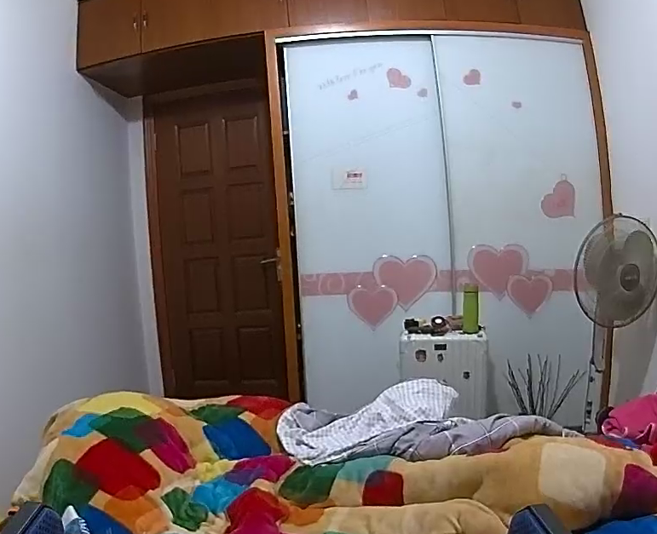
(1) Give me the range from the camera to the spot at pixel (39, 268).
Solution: ~6.7 feet.
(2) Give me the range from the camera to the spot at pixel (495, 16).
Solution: ~7.3 feet.
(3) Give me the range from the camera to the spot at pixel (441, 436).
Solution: ~3.3 feet.
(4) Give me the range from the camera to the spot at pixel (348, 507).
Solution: ~3.0 feet.
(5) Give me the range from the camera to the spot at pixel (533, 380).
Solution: ~7.4 feet.
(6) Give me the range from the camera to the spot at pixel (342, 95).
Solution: ~7.7 feet.
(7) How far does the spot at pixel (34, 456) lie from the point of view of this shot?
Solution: ~5.9 feet.
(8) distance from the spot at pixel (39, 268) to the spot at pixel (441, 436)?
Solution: ~6.0 feet.
